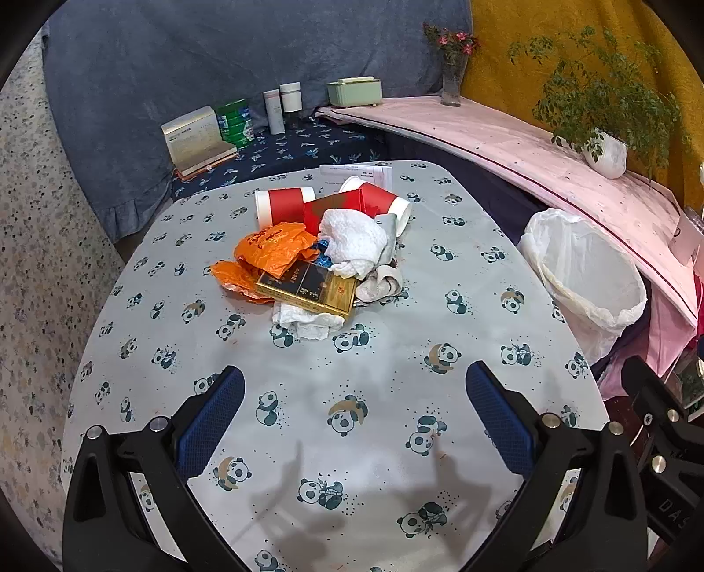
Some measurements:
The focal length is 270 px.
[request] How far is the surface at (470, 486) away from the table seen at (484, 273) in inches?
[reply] 9.4 in
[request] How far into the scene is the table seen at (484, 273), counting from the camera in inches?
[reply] 12.0 in
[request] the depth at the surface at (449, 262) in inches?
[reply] 12.6 in
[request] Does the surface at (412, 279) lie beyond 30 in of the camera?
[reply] nope
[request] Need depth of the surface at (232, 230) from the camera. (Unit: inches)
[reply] 16.3 in
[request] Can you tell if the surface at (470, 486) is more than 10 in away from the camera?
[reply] nope
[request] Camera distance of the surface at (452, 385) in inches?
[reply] 8.5 in
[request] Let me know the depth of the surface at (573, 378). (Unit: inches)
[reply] 7.8 in
